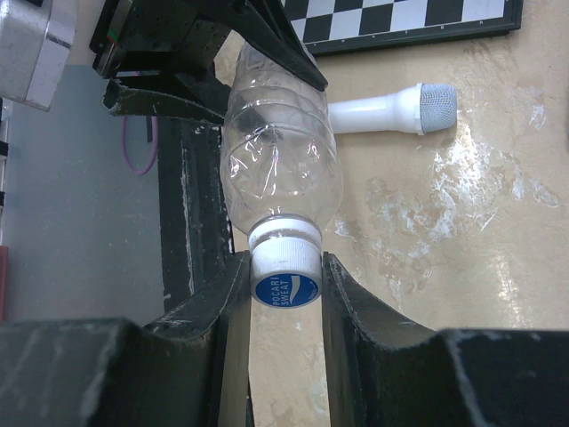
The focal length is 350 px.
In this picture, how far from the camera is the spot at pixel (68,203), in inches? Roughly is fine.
23 in
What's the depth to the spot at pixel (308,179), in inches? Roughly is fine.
6 in
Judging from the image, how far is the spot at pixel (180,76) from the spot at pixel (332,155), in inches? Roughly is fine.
5 in
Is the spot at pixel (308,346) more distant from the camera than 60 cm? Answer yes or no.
no
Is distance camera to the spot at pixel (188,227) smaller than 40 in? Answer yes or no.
yes
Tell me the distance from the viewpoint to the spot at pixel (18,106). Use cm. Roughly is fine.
72 cm
